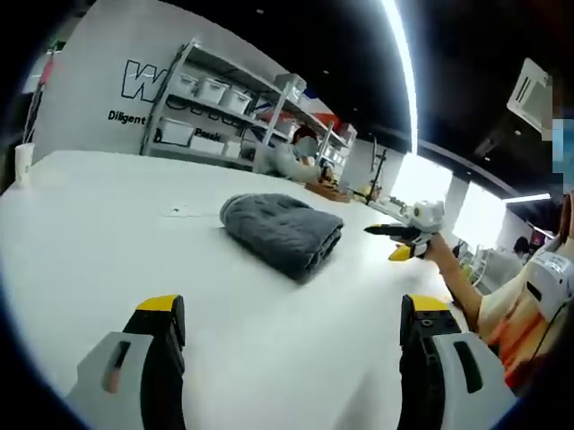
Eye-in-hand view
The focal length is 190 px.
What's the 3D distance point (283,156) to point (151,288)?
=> Close to 57.3 inches.
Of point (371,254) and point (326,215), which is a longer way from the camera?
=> It's point (371,254).
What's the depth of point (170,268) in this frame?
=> 7.1 inches, roughly.
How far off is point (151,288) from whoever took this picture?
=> About 5.5 inches from the camera.
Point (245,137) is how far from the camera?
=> 111.8 inches, roughly.
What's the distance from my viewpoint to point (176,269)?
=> I'd say 7.2 inches.
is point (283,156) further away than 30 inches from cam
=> Yes.
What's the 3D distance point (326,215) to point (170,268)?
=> Close to 10.8 inches.
